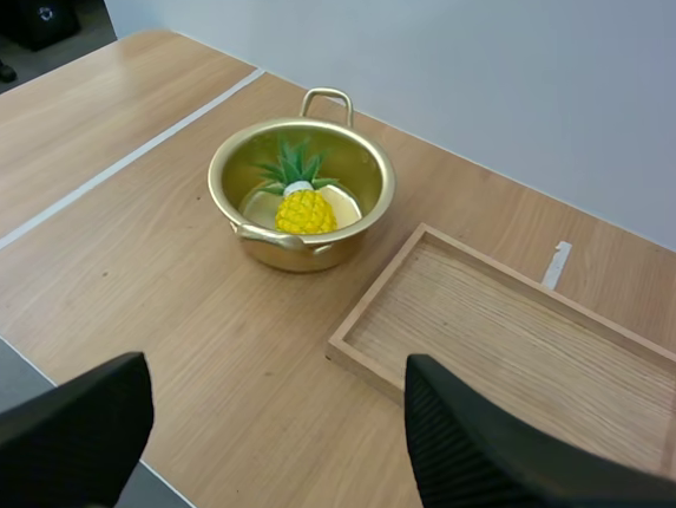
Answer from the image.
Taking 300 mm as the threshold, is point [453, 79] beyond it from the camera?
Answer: yes
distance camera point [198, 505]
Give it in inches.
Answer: 12 in
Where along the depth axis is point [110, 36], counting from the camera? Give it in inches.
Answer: 80 in
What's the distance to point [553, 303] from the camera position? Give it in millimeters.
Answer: 403 mm
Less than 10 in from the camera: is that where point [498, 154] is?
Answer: no
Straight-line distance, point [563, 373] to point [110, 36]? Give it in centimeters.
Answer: 233 cm
